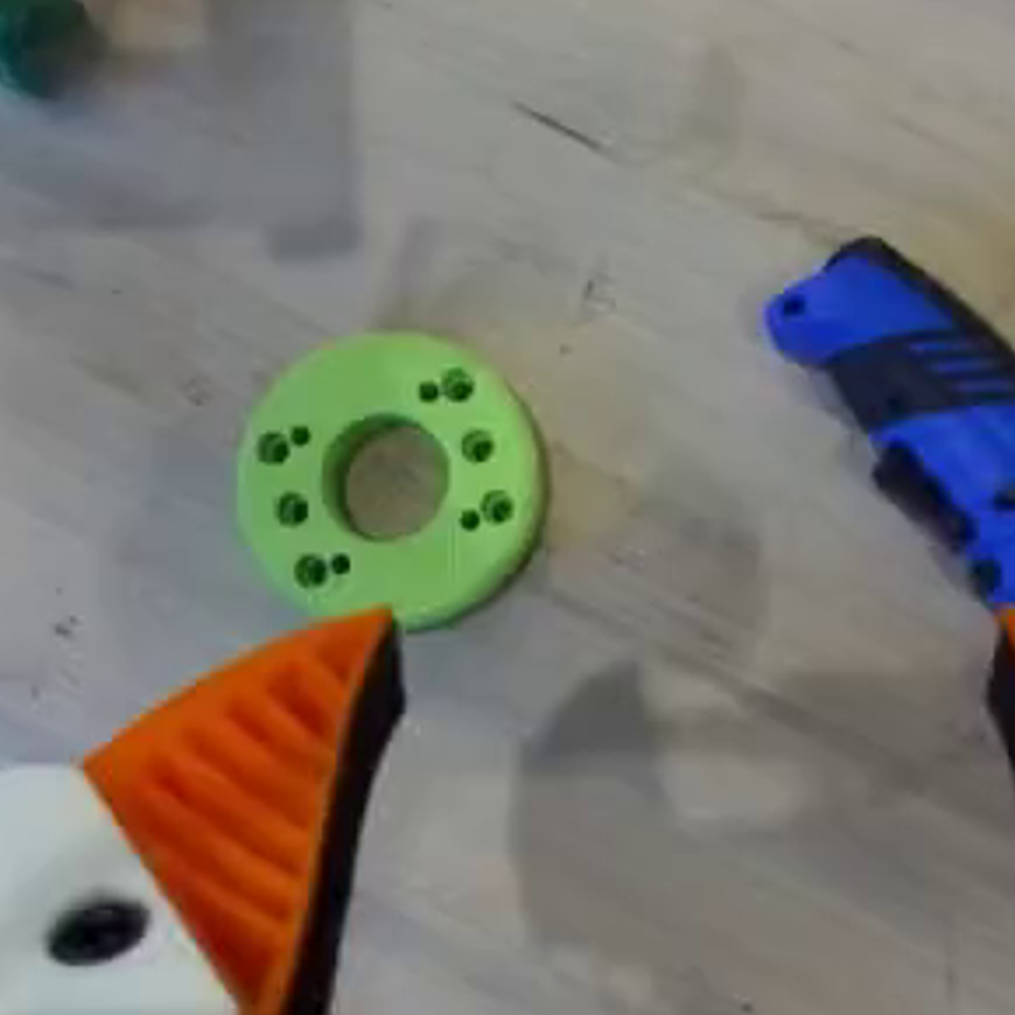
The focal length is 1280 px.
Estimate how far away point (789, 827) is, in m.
0.371
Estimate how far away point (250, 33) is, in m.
0.405
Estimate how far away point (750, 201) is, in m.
0.393
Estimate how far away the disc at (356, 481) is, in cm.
37.4
